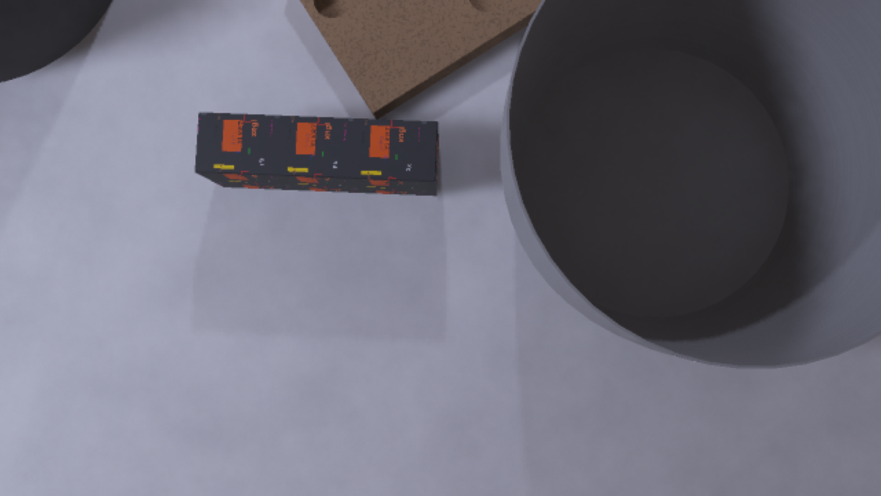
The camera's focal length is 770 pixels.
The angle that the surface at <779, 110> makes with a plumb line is 16°.
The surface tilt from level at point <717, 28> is 78°.
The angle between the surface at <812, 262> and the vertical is 11°.
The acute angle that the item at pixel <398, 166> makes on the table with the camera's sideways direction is 2°.
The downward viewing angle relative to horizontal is 86°.
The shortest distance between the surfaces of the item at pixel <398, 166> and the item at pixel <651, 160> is 4.5 centimetres.
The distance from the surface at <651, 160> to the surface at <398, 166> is 20.6 centimetres.
